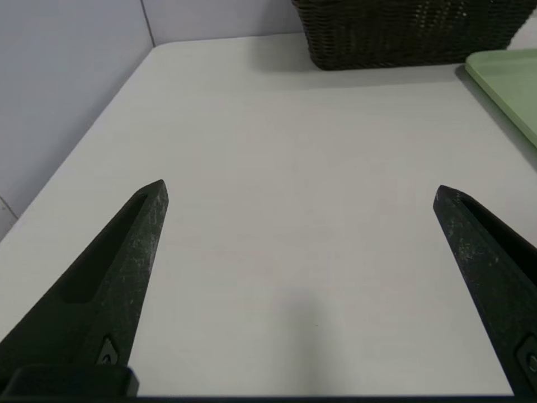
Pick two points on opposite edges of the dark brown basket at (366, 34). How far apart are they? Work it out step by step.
True size ≈ 23.9 cm
Opposite edges: (306, 34), (513, 34)
Size in pixels = 513 − 306 = 207 px
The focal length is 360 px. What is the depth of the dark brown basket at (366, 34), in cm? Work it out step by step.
Distance = focal length × true size ÷ size in pixels = 360 × 23.9 ÷ 207 = 41.6 cm
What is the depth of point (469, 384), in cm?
16.9
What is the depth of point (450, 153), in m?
0.30
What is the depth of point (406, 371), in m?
0.18
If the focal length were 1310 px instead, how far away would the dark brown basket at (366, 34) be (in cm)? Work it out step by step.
Distance = focal length × true size ÷ size in pixels = 1310 × 23.9 ÷ 207 = 151.3 cm
